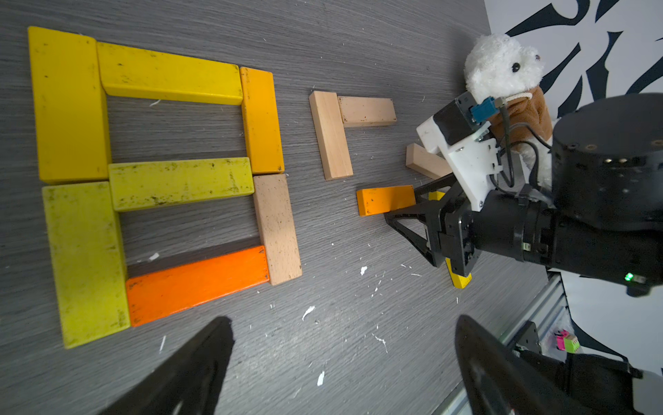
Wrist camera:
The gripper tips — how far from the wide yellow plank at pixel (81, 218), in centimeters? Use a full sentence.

The wide yellow plank at pixel (81, 218) is located 16.9 cm from the end effector's fingertips.

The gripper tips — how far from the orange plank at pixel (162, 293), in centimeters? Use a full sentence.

The orange plank at pixel (162, 293) is located 13.5 cm from the end effector's fingertips.

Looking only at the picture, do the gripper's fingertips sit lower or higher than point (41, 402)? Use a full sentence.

In the picture, the gripper's fingertips appear higher than point (41, 402).

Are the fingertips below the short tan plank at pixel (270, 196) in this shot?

Yes.

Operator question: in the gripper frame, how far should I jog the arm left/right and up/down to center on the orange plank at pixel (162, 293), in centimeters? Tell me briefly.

Shift 11.9 cm to the left and 3.6 cm down.

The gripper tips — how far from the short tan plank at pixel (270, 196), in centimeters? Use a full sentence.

The short tan plank at pixel (270, 196) is located 13.6 cm from the end effector's fingertips.

